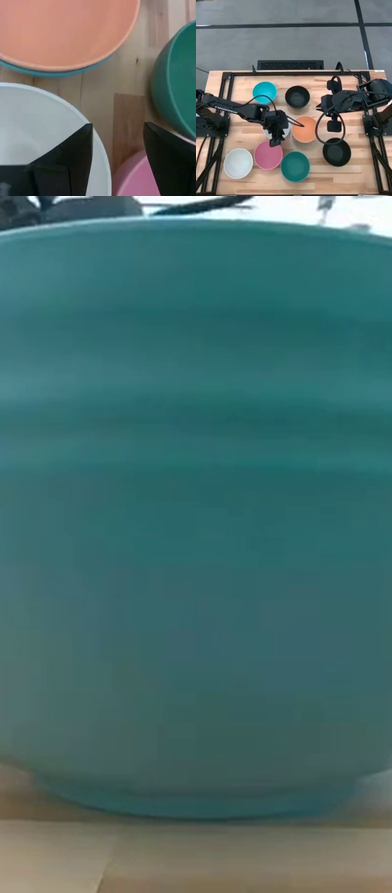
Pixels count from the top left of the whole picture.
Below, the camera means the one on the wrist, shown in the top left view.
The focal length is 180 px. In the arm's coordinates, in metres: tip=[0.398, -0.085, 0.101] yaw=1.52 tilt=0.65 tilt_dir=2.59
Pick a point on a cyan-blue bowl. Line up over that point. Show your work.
Cyan-blue bowl: pixel (46, 73)
Where the gripper would land: (80, 134)
Error right in the picture ≈ -0.043 m
Error up in the picture ≈ 0.041 m
Picture right, in the arm's axes = (cos(yaw), sin(yaw)) = (cos(1.52), sin(1.52)) = (0.051, 0.999)
Picture up, in the arm's axes = (-sin(yaw), cos(yaw)) = (-0.999, 0.051)
Move = error right · picture right + error up · picture up = -0.043 · (0.051, 0.999) + 0.041 · (-0.999, 0.051) = (-0.043, -0.041) m
Target = tip + move = (0.398, -0.085) + (-0.043, -0.041) = (0.355, -0.126) m
Length of the move = √((-0.043)² + (-0.041)²) = 0.059 m
Lined up already (within 0.02 m)? 0.059 ≥ 0.02, so no
